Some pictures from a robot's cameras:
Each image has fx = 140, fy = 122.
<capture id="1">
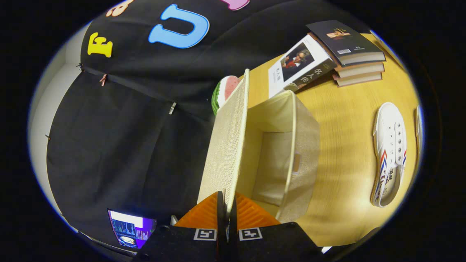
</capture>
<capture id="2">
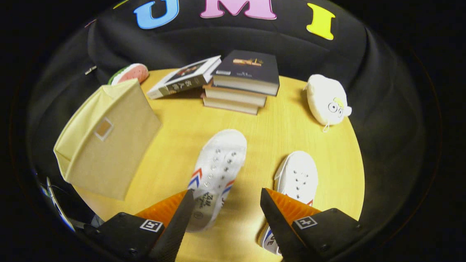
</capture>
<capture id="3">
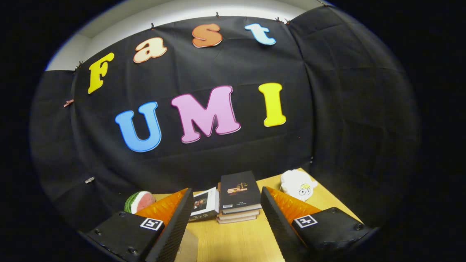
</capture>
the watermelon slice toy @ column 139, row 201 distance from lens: 19.6 in.
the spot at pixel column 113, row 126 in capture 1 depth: 29.0 in.
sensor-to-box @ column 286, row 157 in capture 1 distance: 14.6 in.
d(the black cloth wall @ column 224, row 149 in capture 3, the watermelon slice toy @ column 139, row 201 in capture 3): 24.9 in.
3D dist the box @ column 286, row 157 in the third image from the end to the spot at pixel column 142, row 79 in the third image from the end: 44.6 in.
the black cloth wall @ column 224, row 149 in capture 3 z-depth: 33.5 in.
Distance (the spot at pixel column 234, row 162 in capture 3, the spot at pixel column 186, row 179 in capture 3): 13.9 in.
